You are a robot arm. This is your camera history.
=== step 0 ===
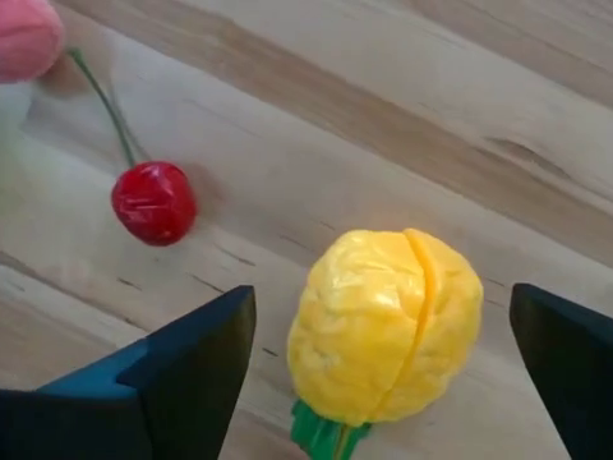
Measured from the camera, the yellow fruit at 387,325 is 3.5 inches away.
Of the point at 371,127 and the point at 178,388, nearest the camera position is the point at 178,388.
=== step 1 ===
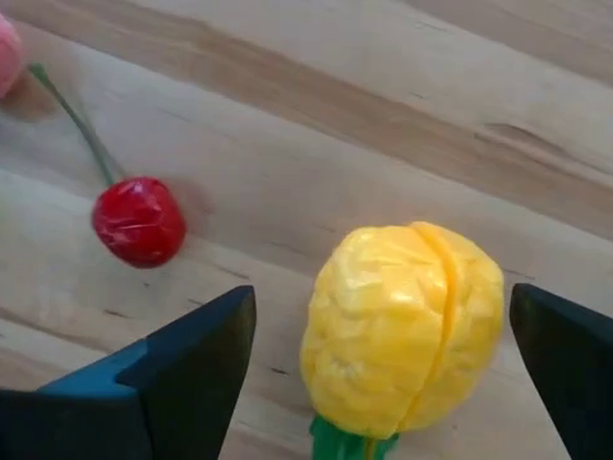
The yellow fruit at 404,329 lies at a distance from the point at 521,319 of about 1.4 inches.
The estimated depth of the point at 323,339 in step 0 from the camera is 3.7 inches.
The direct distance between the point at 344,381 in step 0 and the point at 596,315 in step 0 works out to 2.2 inches.
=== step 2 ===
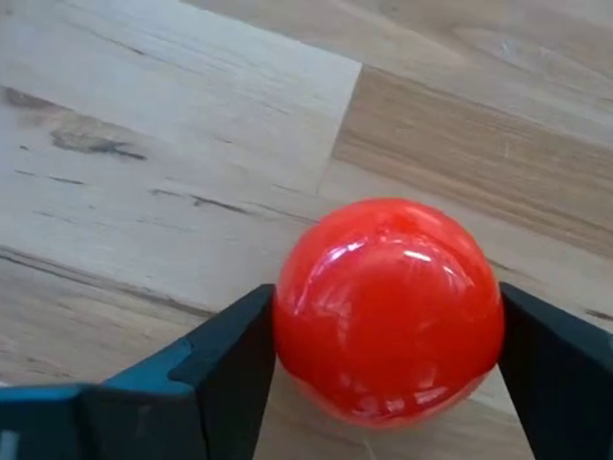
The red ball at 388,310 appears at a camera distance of 3.2 inches.
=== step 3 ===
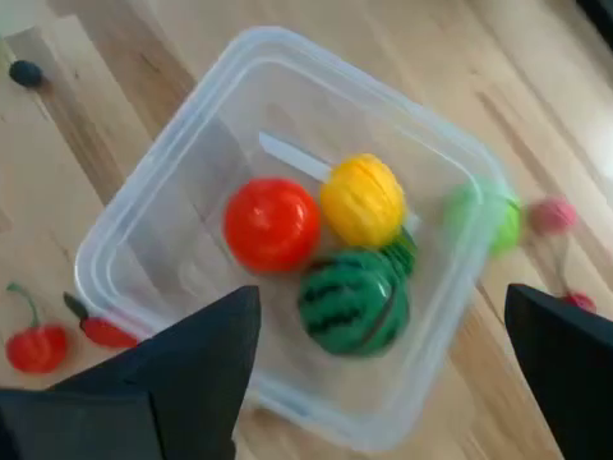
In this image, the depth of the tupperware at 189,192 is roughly 10.6 inches.
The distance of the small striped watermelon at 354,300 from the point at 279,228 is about 2.3 inches.
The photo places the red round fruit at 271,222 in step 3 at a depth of 9.1 inches.
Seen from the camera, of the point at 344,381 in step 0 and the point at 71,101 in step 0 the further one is the point at 71,101 in step 0.
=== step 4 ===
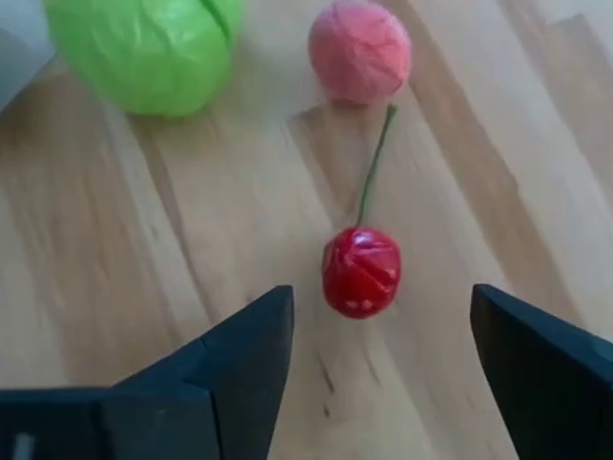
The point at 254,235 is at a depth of 5.3 inches.
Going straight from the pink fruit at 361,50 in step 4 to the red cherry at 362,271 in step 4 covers 2.5 inches.
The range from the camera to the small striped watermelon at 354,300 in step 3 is 8.2 inches.
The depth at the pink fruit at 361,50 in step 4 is 4.6 inches.
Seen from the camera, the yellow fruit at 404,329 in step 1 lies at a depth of 3.3 inches.
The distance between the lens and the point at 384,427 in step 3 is 9.8 inches.
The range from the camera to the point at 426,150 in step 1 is 5.0 inches.
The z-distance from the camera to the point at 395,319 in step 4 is 5.0 inches.
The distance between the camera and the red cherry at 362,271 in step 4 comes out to 4.5 inches.
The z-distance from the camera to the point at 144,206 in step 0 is 5.1 inches.
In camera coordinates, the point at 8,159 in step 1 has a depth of 5.4 inches.
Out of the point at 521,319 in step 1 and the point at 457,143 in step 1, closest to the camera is the point at 521,319 in step 1.
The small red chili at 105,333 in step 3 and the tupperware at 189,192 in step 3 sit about 3.7 inches from each other.
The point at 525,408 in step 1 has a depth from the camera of 5.2 inches.
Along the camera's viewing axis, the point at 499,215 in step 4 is 5.2 inches out.
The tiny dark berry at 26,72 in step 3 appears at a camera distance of 10.5 inches.
